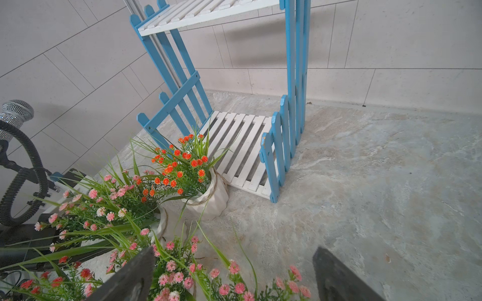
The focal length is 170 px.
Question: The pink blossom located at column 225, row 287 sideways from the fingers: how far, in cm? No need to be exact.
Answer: Should be 1 cm to the left.

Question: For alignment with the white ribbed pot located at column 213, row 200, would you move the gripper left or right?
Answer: I'm going with left.

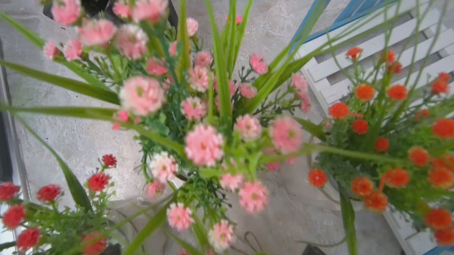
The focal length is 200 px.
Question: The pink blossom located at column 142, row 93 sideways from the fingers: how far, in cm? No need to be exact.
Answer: Should be 2 cm to the left.

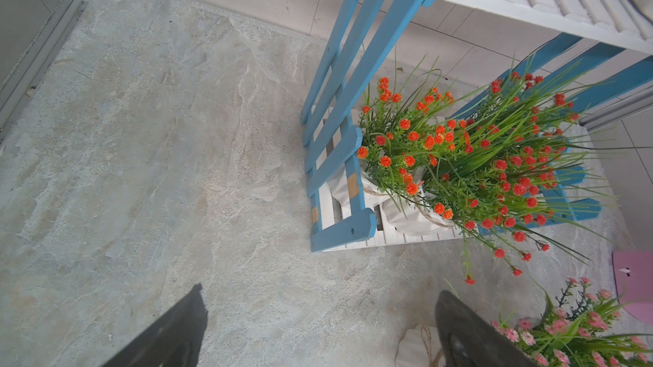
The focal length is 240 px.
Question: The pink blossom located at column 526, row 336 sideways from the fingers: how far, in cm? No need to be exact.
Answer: Should be 18 cm to the right.

